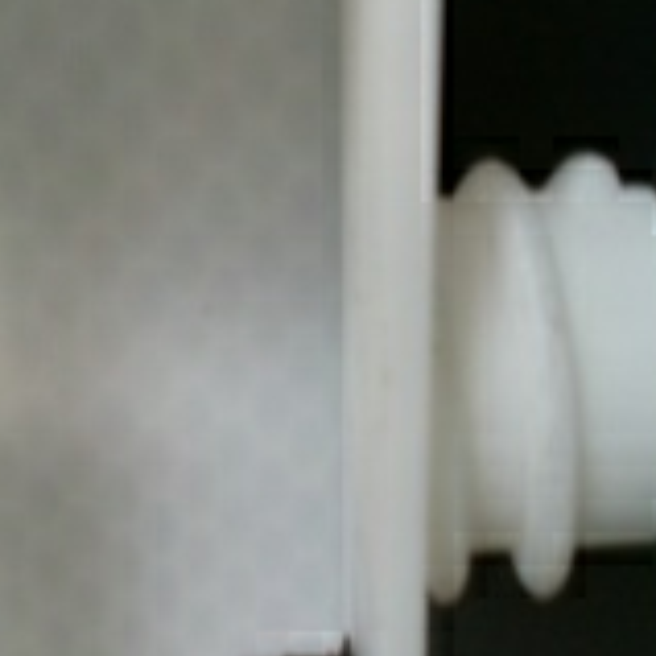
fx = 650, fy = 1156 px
From the viewpoint of this photo, point (505, 88) is 0.095m away.
From the viewpoint of this photo, point (625, 641) is 0.112m away.
From the viewpoint of this photo, point (521, 653) is 0.112m away.
